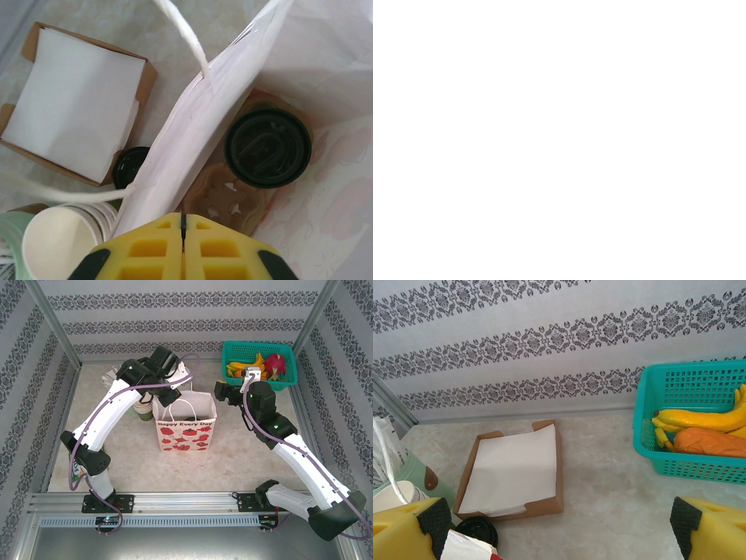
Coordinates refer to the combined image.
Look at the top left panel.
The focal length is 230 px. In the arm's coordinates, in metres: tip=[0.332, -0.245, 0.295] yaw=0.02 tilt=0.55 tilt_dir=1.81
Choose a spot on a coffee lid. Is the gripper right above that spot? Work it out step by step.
Coffee lid: pixel (268, 147)
Where the gripper would land: (206, 178)
Gap right in the image: about 0.069 m
Gap up in the image: about 0.042 m
Image right, in the arm's axes = (cos(yaw), sin(yaw)) = (cos(0.02), sin(0.02)) = (1.000, 0.020)
Image up, in the arm's axes = (-sin(yaw), cos(yaw)) = (-0.020, 1.000)
Move = gap right * image right + gap up * image up = 0.069 * (1.000, 0.020) + 0.042 * (-0.020, 1.000) = (0.068, 0.043) m
New position = tip + move = (0.332, -0.245) + (0.068, 0.043) = (0.400, -0.202) m
Distance to move = sqrt(0.068^2 + 0.043^2) = 0.080 m
Lined up (within 0.02 m)? 0.080 >= 0.02, so no
